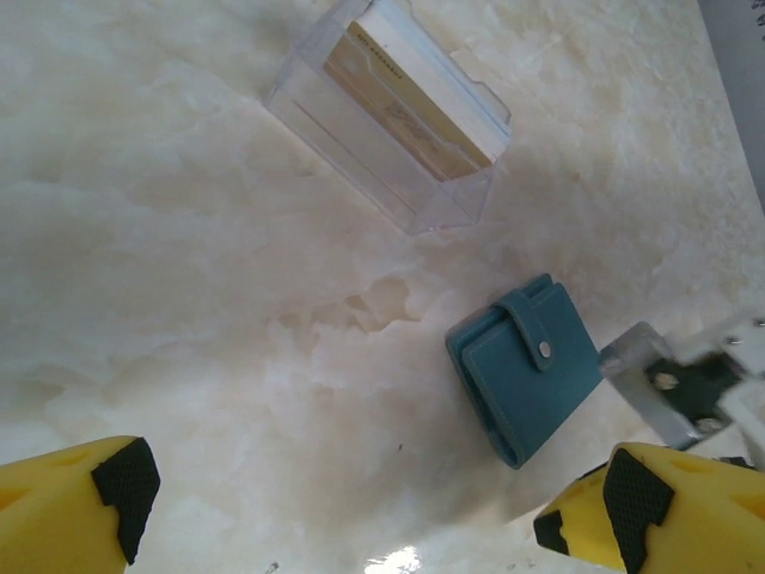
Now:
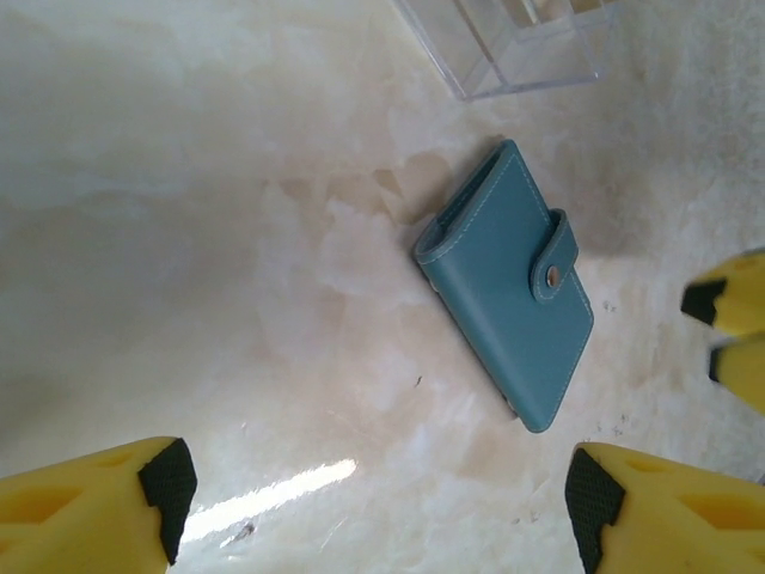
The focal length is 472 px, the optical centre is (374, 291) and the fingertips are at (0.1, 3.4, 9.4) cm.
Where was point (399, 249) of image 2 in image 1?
[372, 350]
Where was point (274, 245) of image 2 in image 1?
[277, 360]
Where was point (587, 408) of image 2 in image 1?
[569, 458]
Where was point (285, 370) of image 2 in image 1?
[292, 446]
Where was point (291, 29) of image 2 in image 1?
[278, 218]
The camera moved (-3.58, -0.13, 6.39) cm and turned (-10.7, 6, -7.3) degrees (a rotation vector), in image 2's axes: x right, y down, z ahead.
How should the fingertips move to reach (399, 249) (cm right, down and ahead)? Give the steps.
Same point in image 1: (372, 350)
Lens distortion: small
Without the rotation = (372, 350) rotated by (10.7, -6, 7.3) degrees = (321, 258)
Parallax in x = 321 - 399 = -78 px
Pixels from centre = 321 - 374 = -53 px
Depth = (focal length × move right - pixels from centre × move ahead) / parallax = (472 × (-3.58) - (-53) × 6.39) / (-78) = (-1689.76 - (-338.67)) / (-78) = -1351.09 / (-78) = 17.3 cm
Right of the camera = (x - centre x) × depth / focal length = (399 - 374) × 17.3 / 472 = 0.9 cm
Down from the camera = (y - centre y) × depth / focal length = (249 - 291) × 17.3 / 472 = -1.5 cm
From the fingertips = (right, down, depth) - fingertips = (0.9, -1.5, 17.3) - (0.1, 3.4, 9.4) = (0.8, -4.9, 7.9) cm
If I closed now, would that point be between the fingertips? no
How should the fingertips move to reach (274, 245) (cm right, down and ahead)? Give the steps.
Same point in image 1: (277, 360)
Lens distortion: small
Without the rotation = (277, 360) rotated by (10.7, -6, 7.3) degrees = (223, 256)
Parallax in x = 223 - 274 = -51 px
Pixels from centre = 223 - 374 = -151 px
Depth = (focal length × move right - pixels from centre × move ahead) / parallax = (472 × (-3.58) - (-151) × 6.39) / (-51) = (-1689.76 - (-964.89)) / (-51) = -724.87 / (-51) = 14.2 cm
Right of the camera = (x - centre x) × depth / focal length = (274 - 374) × 14.2 / 472 = -3.0 cm
Down from the camera = (y - centre y) × depth / focal length = (245 - 291) × 14.2 / 472 = -1.4 cm
From the fingertips = (right, down, depth) - fingertips = (-3.0, -1.4, 14.2) - (0.1, 3.4, 9.4) = (-3.1, -4.8, 4.8) cm
If I closed now, would that point be between the fingertips? no
